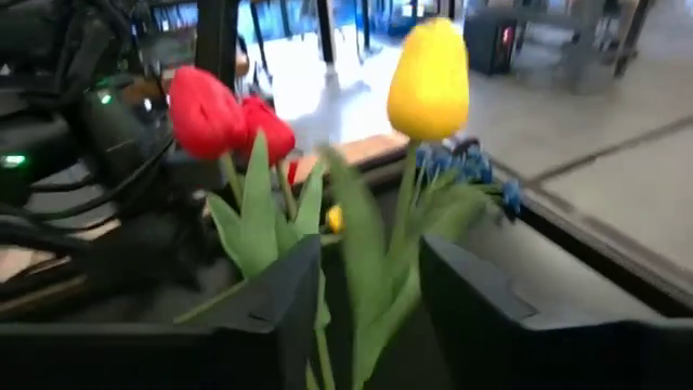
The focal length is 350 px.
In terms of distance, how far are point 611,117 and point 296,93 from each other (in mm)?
2394

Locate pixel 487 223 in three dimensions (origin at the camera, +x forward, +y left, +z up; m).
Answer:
(0.507, -0.206, -0.041)

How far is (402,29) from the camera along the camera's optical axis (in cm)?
402.9

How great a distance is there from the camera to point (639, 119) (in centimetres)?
229.5

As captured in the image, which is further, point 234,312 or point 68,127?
point 68,127

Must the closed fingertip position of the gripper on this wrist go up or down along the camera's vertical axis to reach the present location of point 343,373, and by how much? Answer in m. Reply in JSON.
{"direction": "down", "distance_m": 0.156}

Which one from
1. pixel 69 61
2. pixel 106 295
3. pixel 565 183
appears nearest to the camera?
pixel 69 61

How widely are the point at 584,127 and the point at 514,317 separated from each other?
9.007 feet

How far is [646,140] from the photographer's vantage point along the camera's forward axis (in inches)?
82.32

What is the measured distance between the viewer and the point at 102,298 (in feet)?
1.479

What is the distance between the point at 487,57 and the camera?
9.894ft

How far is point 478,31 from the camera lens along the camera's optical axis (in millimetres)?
3039

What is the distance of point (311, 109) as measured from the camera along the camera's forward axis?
2839mm

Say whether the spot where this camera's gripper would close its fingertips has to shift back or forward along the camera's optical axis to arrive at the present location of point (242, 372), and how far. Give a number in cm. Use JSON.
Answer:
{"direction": "back", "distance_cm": 6.5}

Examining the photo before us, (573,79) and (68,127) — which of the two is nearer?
(68,127)

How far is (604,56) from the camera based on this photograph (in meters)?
2.657

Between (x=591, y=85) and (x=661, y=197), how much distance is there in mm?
1440

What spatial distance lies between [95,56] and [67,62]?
22 mm

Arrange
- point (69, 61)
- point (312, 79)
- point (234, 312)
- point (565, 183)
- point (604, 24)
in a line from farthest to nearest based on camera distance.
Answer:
point (312, 79) > point (604, 24) > point (565, 183) > point (69, 61) > point (234, 312)

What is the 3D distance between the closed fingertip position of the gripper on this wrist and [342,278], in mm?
345

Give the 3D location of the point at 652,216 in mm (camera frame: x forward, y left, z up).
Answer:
(1590, -1401, -96)

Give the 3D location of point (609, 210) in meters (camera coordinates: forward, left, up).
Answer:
(1.644, -1.243, -0.074)

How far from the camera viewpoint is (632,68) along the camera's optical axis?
2978 mm

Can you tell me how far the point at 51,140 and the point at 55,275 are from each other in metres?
0.334

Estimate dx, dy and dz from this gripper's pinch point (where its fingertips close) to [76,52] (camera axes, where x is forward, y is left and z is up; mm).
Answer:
(143, 204, 121)

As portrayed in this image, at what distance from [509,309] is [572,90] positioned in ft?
10.908

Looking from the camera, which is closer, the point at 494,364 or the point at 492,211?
the point at 494,364
